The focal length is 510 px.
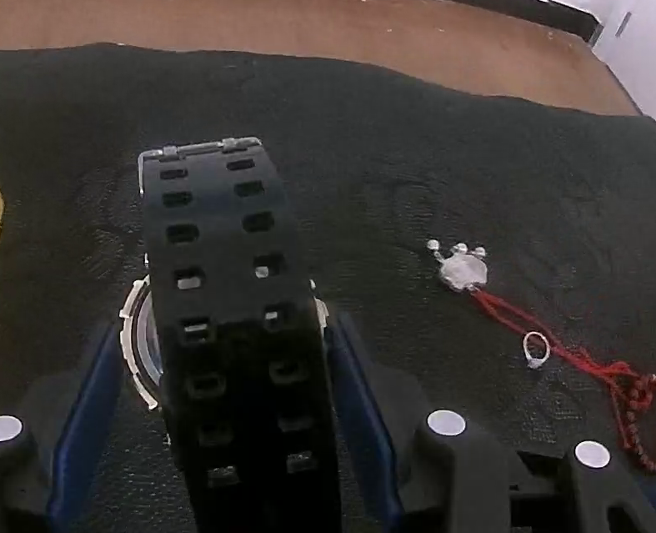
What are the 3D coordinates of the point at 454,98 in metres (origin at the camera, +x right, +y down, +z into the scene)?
(0.108, -0.132, 0.395)

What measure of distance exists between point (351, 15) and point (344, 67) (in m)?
1.053

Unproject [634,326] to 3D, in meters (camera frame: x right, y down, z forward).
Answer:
(0.219, 0.048, 0.314)

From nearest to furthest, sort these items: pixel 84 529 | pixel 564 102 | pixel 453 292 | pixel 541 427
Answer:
1. pixel 84 529
2. pixel 541 427
3. pixel 453 292
4. pixel 564 102

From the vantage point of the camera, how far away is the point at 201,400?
3.60 inches

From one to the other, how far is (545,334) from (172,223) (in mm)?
254

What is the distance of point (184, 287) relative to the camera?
0.098 metres

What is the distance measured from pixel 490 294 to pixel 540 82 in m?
1.321

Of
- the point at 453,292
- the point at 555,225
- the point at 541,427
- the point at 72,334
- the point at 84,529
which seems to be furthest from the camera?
the point at 555,225

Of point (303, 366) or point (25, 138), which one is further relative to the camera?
point (25, 138)

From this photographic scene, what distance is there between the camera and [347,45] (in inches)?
47.27

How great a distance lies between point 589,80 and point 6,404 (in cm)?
179.5

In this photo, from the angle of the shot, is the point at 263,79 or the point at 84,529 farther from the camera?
the point at 263,79

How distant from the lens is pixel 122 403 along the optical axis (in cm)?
20.6

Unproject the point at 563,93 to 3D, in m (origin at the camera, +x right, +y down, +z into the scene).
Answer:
(0.738, -0.482, 1.373)

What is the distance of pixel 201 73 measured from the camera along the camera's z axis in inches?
13.13

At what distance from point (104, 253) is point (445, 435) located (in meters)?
0.210

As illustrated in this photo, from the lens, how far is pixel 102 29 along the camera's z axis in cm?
102.0

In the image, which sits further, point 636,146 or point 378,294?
point 636,146

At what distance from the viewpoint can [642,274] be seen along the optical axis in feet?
1.130

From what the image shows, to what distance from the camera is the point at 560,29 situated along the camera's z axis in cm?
163.5

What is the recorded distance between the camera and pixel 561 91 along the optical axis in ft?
4.532

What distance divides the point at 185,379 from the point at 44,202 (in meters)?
0.207
